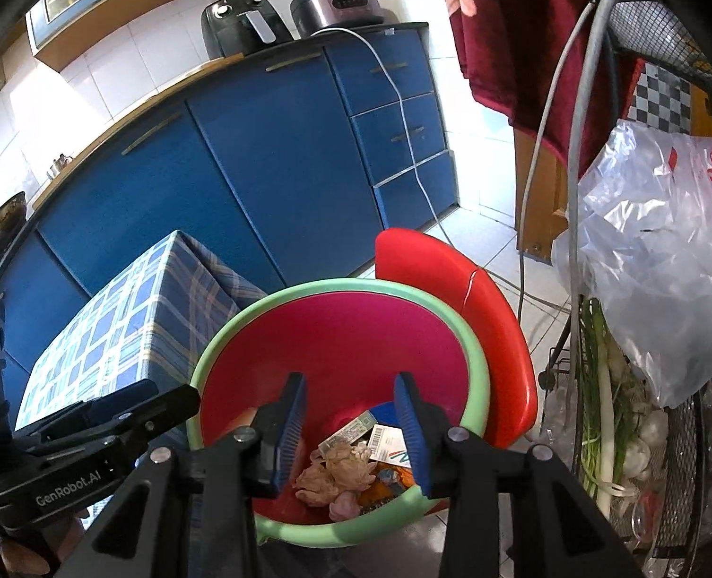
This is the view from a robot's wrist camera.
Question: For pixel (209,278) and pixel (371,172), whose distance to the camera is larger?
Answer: I think pixel (371,172).

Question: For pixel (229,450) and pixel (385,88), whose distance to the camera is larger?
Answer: I think pixel (385,88).

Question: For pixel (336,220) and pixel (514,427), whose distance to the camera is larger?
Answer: I think pixel (336,220).

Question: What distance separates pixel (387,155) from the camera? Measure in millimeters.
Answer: Roughly 860 mm from the viewpoint.

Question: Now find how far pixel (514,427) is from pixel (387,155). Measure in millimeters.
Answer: 871 mm or so.

